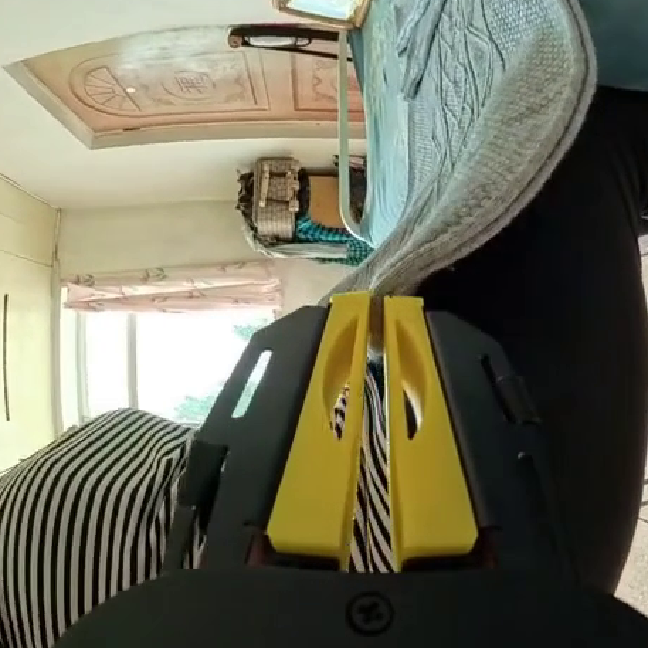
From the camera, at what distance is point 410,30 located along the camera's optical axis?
0.585 metres

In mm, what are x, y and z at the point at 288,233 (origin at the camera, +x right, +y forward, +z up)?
(-251, 2683, 623)

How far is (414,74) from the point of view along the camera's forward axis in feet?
1.853

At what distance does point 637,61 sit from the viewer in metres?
0.257

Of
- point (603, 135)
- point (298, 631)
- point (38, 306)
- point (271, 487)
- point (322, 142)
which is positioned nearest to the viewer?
point (298, 631)

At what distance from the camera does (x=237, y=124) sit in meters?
2.280

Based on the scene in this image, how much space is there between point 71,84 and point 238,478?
2.465 meters

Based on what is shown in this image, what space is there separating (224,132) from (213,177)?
0.644 meters

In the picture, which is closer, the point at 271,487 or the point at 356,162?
the point at 271,487

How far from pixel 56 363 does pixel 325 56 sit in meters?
3.450

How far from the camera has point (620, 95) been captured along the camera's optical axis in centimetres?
24.6

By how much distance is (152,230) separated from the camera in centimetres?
327.0

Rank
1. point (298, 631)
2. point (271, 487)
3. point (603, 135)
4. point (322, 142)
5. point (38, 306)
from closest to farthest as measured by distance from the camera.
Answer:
1. point (298, 631)
2. point (271, 487)
3. point (603, 135)
4. point (322, 142)
5. point (38, 306)

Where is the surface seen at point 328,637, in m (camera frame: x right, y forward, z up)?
(-0.001, 0.043, -0.042)

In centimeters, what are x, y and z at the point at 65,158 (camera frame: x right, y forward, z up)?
(-185.9, 234.7, 113.2)

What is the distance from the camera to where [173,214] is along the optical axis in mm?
3283

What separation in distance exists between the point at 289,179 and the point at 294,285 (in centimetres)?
99.0

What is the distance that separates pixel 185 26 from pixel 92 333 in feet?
9.816

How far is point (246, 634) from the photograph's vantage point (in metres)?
0.044

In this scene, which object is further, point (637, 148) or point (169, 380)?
point (169, 380)

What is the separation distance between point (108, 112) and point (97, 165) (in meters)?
0.608

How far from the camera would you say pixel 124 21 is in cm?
122.0

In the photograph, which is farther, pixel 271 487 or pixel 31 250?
pixel 31 250
